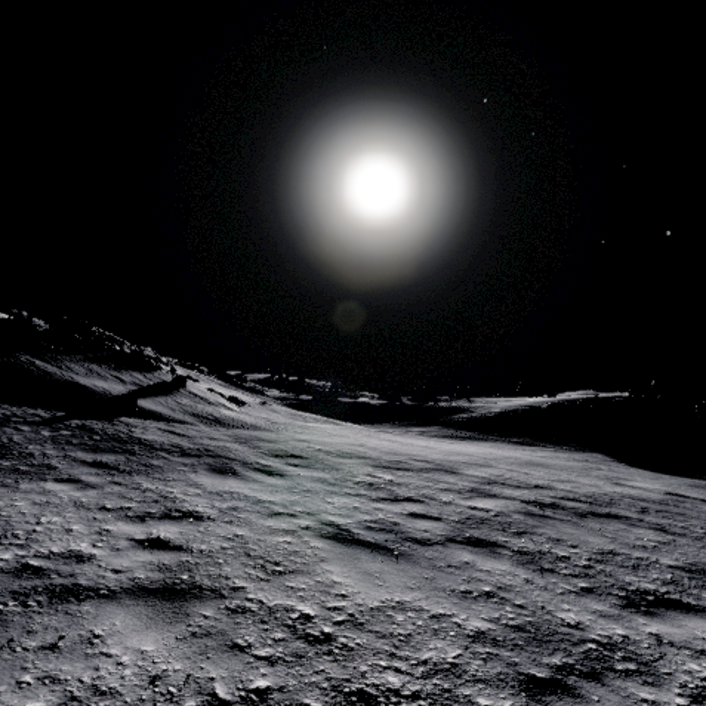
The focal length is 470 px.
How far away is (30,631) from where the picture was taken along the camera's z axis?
11.0 ft

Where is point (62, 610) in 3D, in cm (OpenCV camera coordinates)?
(-230, 207, 368)

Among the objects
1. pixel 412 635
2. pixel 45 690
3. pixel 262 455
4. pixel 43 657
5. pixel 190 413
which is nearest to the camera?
pixel 45 690

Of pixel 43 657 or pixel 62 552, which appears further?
pixel 62 552

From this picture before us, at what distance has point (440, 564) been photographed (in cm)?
566

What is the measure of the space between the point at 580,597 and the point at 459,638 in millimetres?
1995

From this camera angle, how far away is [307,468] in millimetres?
10778

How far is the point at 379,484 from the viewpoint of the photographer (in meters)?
9.78

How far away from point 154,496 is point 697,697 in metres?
6.55

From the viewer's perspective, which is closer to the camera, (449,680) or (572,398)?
(449,680)

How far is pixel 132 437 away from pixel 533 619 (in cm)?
929

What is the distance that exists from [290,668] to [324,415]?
2537 centimetres

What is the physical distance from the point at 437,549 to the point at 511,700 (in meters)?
2.85

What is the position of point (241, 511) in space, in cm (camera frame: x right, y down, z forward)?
(-161, 234, 679)

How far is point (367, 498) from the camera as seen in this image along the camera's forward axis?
851cm

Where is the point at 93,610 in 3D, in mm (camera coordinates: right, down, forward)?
(-2082, 2094, 3733)

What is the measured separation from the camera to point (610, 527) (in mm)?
8251

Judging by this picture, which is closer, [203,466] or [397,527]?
[397,527]

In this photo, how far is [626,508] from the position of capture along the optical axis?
9.90 m

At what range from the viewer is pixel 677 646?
4.41 m

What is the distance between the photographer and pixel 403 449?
15620mm

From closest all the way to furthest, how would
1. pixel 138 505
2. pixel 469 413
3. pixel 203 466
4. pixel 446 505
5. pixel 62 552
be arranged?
pixel 62 552
pixel 138 505
pixel 446 505
pixel 203 466
pixel 469 413

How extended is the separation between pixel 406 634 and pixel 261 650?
1246 mm
